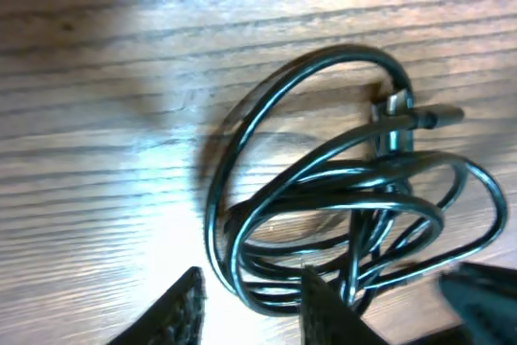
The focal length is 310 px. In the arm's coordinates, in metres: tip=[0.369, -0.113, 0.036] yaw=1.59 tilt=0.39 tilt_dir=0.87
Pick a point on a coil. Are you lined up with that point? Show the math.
Coil: pixel (332, 220)
Where the gripper would land: (233, 225)
Gap right in the image: about 0.058 m
Gap up in the image: about -0.040 m
Image right, in the arm's axes = (cos(yaw), sin(yaw)) = (cos(1.59), sin(1.59)) = (-0.019, 1.000)
Image up, in the arm's axes = (-sin(yaw), cos(yaw)) = (-1.000, -0.019)
Move = gap right * image right + gap up * image up = 0.058 * (-0.019, 1.000) + (-0.040) * (-1.000, -0.019) = (0.039, 0.059) m
Target = tip + move = (0.369, -0.113) + (0.039, 0.059) = (0.408, -0.054) m
Length of the move = sqrt(0.039^2 + 0.059^2) = 0.071 m
Lined up (within 0.02 m)? 0.071 >= 0.02, so no
